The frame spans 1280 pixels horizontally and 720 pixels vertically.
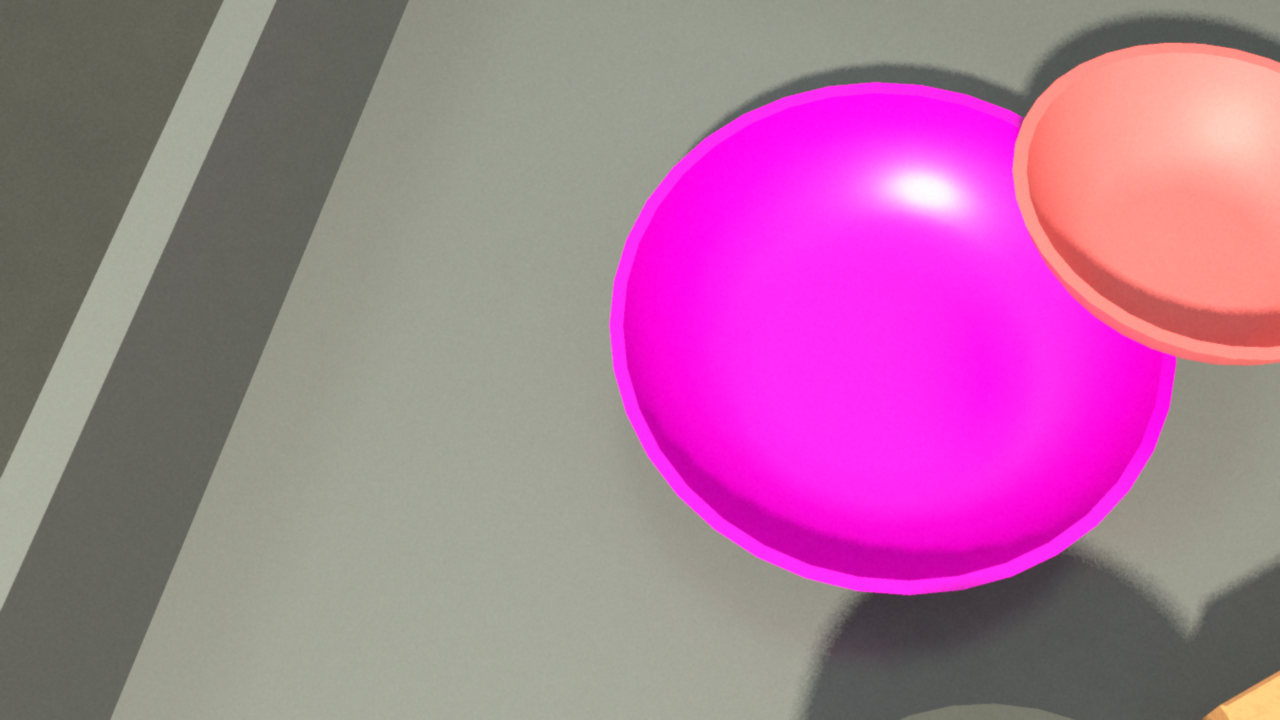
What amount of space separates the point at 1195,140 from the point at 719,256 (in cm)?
11.2

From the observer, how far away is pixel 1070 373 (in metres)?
0.40

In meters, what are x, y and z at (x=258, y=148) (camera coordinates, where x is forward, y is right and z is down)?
(0.377, -0.084, -0.046)

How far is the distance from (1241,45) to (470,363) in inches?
8.42

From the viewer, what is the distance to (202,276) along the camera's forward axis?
1.197 ft

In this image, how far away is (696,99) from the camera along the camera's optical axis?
0.44 meters

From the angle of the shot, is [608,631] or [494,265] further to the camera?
[494,265]

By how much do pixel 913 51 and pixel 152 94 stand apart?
0.648 ft

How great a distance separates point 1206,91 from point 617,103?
14.3 cm

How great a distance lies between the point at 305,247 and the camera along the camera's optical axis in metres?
0.42

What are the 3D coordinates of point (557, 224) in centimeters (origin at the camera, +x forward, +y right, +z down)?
(42.4, -2.0, -3.4)

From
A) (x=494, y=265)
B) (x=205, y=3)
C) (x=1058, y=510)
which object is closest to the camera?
(x=1058, y=510)

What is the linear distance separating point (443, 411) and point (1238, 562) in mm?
185

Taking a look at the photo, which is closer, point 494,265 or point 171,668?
point 171,668

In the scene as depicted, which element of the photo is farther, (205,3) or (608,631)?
(205,3)

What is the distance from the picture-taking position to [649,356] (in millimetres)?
389

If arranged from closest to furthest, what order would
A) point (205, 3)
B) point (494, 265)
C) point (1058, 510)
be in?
point (1058, 510), point (494, 265), point (205, 3)

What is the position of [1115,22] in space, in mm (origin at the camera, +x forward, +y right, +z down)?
(445, 123, -87)

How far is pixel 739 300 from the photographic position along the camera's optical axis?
1.342 ft

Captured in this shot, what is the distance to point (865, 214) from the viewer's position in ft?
1.37

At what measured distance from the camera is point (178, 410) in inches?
14.59

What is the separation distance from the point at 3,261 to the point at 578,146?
0.15m

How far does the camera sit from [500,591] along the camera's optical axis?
387mm
